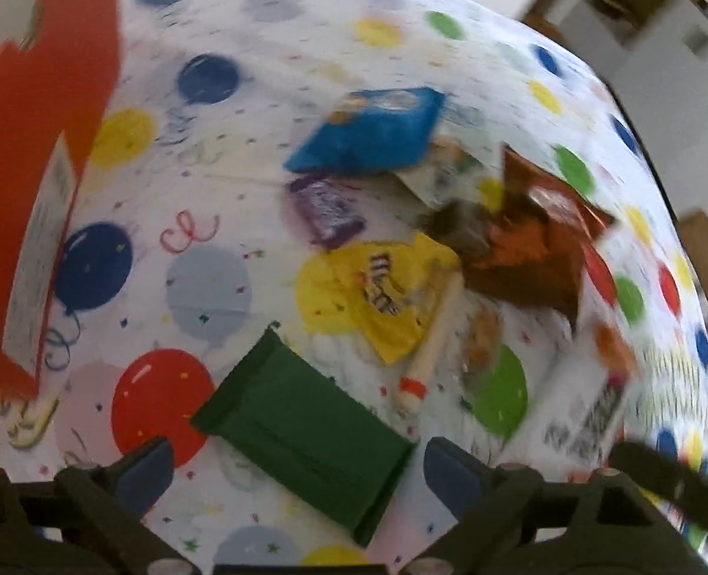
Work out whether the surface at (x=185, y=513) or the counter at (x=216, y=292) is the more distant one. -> counter at (x=216, y=292)
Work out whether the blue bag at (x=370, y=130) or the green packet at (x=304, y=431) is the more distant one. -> blue bag
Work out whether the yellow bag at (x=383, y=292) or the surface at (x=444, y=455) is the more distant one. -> yellow bag at (x=383, y=292)
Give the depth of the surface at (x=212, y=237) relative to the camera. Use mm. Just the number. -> 198
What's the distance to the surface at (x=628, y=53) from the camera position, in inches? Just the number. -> 71.6
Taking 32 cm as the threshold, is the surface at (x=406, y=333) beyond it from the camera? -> No.
